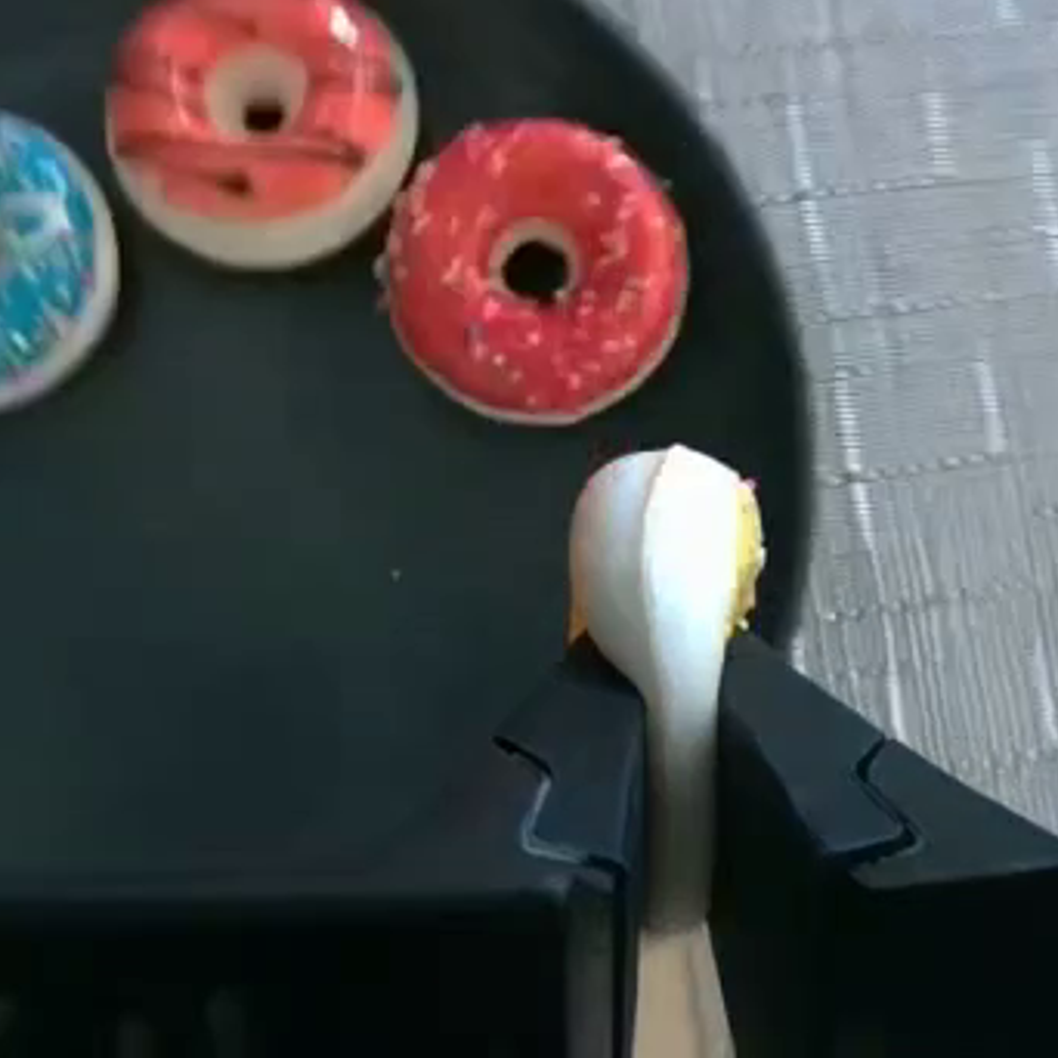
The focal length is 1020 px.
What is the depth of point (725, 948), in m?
0.086
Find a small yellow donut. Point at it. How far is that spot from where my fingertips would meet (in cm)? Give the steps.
Where the fingertips would meet: pixel (684, 675), depth ~ 10.9 cm
Small yellow donut: pixel (663, 573), depth ~ 9.3 cm
Ahead = object depth - fingertip depth = 9.3 - 10.9 = -1.6 cm
Right of the fingertips ~ -0.3 cm
Down from the fingertips ~ -1.2 cm
Distance = sqrt(ahead**2 + right**2 + down**2) = sqrt((-1.6)**2 + (-0.3)**2 + (-1.2)**2) = 2.0 cm
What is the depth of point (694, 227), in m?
0.175
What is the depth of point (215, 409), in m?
0.171
